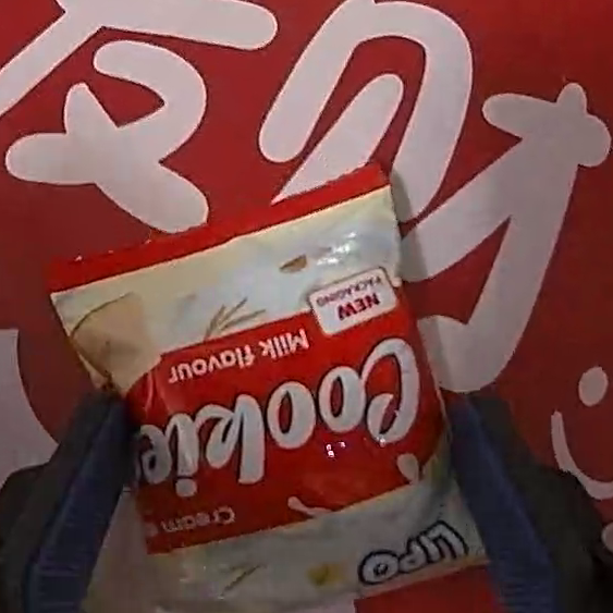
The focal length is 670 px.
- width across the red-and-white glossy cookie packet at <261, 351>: 2.1 in.
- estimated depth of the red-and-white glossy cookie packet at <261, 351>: 4.4 in.
